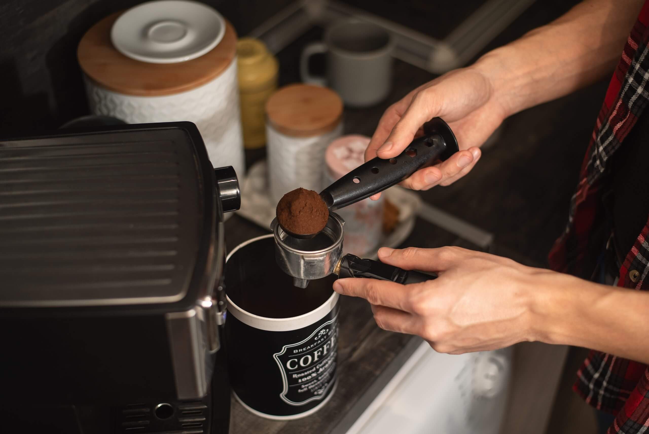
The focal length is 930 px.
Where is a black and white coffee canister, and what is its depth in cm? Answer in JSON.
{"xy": [279, 334], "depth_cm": 78.9}
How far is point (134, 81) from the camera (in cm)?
92.1
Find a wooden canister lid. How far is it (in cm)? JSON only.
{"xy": [145, 72], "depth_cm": 93.1}
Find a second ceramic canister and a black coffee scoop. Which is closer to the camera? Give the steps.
Second ceramic canister: pixel (300, 136), depth: about 100.8 cm
Black coffee scoop: pixel (387, 171), depth: about 82.6 cm
Comparison: 82.6 < 100.8
Closer: black coffee scoop
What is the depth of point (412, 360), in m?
0.969
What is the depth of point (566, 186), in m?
1.171
